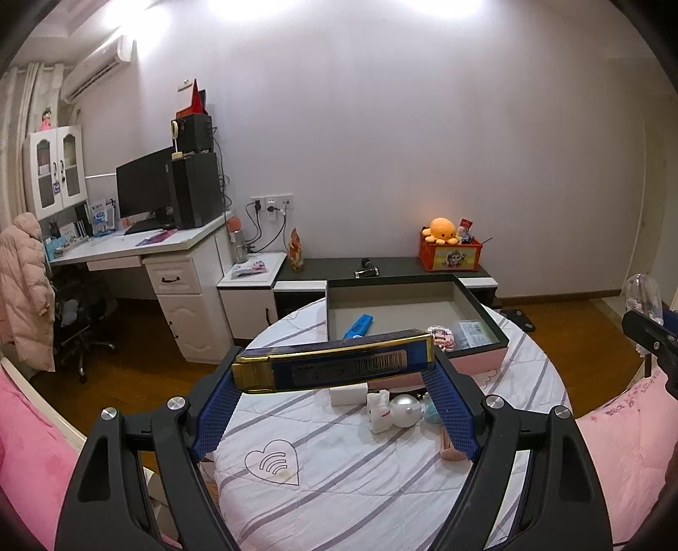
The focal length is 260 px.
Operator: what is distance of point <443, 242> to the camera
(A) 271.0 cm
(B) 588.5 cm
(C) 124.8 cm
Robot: (C)
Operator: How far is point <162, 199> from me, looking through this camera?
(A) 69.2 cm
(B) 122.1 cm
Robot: (B)
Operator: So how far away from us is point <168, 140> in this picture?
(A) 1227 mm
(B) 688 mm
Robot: (A)
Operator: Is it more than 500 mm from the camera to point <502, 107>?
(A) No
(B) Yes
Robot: (B)
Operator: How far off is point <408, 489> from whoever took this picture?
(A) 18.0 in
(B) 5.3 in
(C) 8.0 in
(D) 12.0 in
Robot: (C)
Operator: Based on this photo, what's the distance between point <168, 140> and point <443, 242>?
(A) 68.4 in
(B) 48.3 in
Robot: (A)
